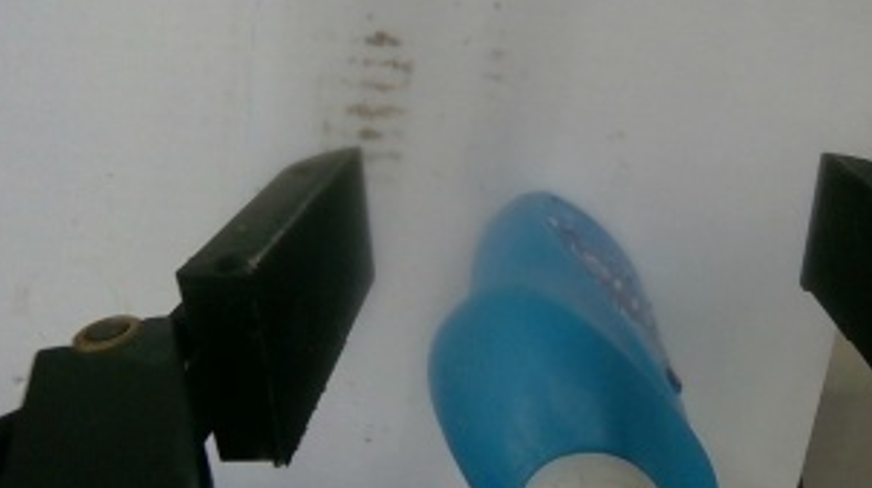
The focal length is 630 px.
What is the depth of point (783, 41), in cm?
28.7
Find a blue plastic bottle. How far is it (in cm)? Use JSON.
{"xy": [570, 434], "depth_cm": 13.6}
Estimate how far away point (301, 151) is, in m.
0.304
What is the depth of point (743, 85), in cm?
29.0
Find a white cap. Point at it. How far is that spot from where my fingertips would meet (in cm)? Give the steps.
Where the fingertips would meet: at (579, 209), depth: about 11.4 cm
White cap: at (587, 483), depth: about 12.5 cm
Forward = object depth - fingertip depth = 12.5 - 11.4 = 1.1 cm
Right of the fingertips: about 0.3 cm
Down from the fingertips: about 5.6 cm
Distance = sqrt(forward^2 + right^2 + down^2) = sqrt(1.1^2 + 0.3^2 + 5.6^2) = 5.7 cm
